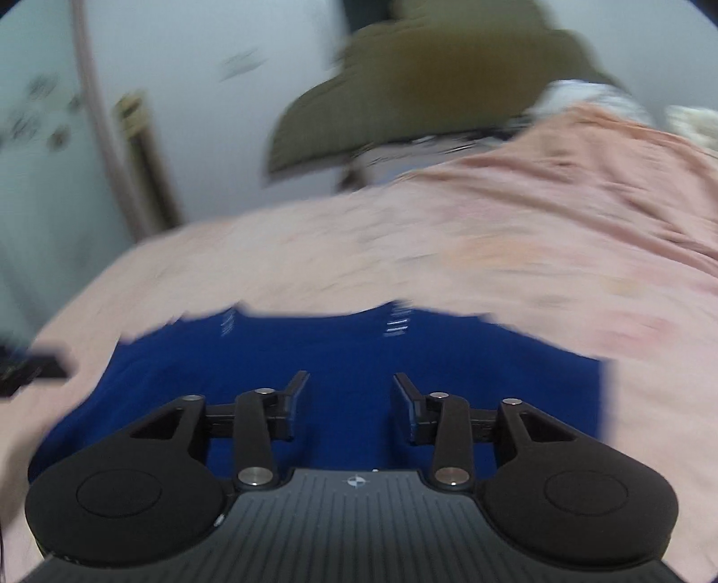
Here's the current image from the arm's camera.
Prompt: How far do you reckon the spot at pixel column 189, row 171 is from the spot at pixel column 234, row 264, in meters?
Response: 1.186 m.

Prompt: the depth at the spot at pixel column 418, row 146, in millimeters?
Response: 1141 mm.

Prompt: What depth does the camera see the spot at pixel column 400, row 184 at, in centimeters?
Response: 63.0 cm.

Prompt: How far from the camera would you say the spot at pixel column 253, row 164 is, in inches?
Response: 53.5 in.

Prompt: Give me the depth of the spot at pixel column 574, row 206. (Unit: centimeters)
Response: 35.8 cm.

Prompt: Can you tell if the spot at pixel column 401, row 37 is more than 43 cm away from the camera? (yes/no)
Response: Yes.

